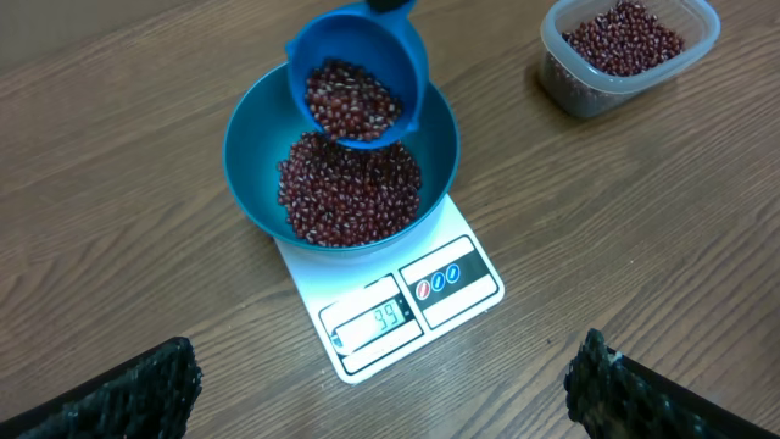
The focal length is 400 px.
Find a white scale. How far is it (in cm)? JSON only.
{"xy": [388, 296], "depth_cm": 32.4}
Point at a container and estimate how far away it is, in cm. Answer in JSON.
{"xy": [586, 90], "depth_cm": 36.8}
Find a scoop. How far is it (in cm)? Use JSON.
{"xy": [358, 35], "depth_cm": 25.3}
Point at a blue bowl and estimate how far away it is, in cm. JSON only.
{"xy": [266, 127], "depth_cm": 32.4}
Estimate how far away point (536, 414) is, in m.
0.310
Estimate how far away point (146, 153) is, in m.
0.398
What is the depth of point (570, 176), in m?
0.392
